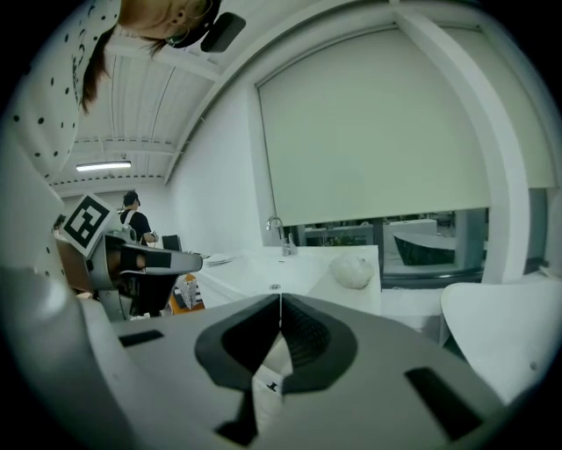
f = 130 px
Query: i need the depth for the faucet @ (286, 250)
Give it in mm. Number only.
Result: 813
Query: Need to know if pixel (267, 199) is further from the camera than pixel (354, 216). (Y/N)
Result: Y
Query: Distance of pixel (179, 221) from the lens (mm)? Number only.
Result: 2648
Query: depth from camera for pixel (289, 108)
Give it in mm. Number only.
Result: 901
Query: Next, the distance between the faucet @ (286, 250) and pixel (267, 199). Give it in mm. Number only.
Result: 504
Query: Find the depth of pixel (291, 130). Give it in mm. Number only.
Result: 930
